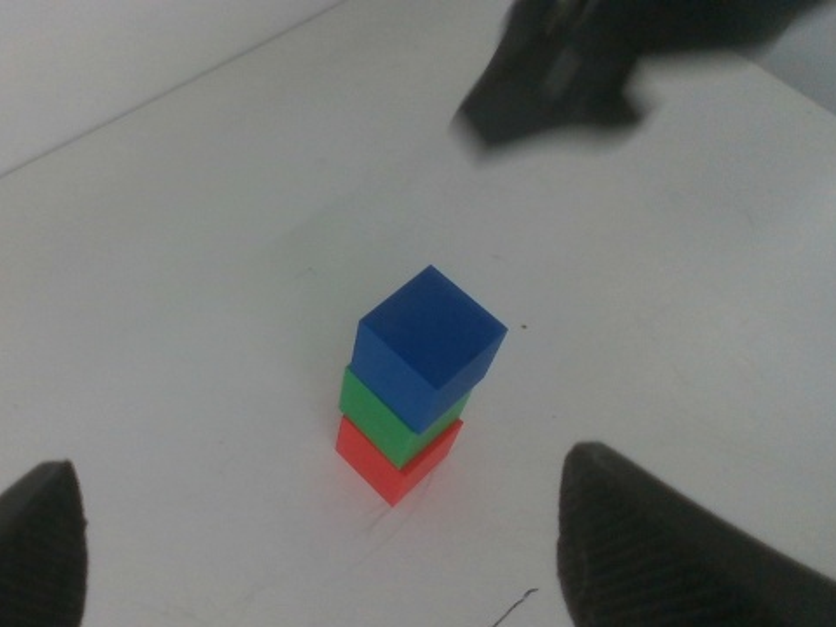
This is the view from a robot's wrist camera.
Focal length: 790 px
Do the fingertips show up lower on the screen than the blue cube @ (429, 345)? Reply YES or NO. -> YES.
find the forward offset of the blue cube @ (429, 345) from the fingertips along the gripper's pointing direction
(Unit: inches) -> The blue cube @ (429, 345): 9.0in.
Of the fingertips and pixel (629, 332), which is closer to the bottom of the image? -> The fingertips are nearer the bottom of the image than pixel (629, 332).
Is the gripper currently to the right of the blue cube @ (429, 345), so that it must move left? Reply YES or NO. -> NO
